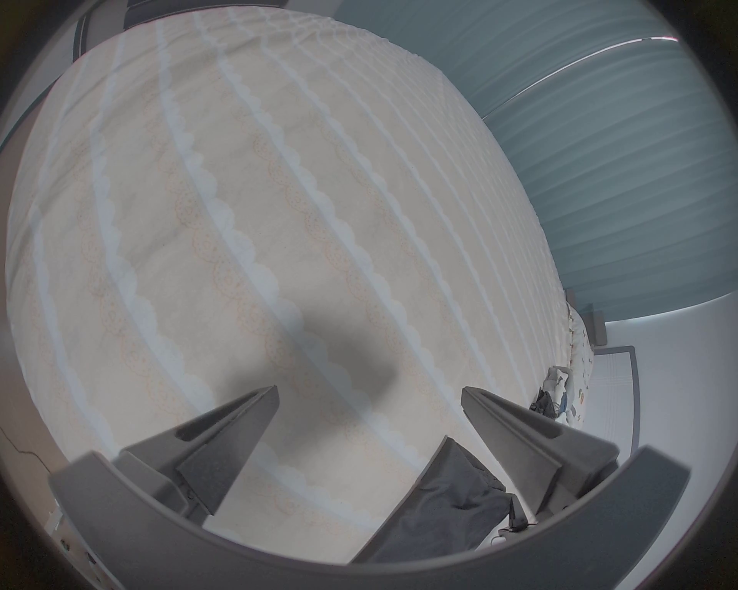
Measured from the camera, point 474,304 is 252 millimetres away.
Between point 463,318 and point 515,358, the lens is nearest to point 463,318.
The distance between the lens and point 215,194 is 110 millimetres.
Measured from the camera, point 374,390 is 152 millimetres away.
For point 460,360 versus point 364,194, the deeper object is point 460,360.
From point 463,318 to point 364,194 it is 182 millimetres.
